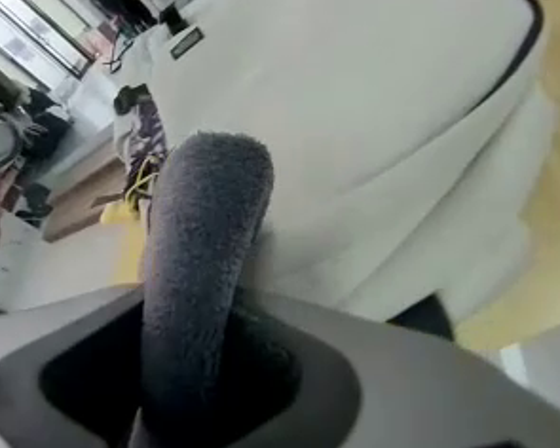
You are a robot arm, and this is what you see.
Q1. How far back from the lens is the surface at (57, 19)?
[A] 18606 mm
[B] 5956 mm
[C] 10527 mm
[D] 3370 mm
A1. D

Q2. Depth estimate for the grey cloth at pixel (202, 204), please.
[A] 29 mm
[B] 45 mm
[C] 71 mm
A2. C

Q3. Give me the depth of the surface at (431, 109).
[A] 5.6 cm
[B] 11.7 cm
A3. B

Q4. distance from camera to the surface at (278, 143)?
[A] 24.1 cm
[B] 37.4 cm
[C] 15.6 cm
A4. C

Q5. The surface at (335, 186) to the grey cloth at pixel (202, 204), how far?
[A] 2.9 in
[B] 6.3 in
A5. A

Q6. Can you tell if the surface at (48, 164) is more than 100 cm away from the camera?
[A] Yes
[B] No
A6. A

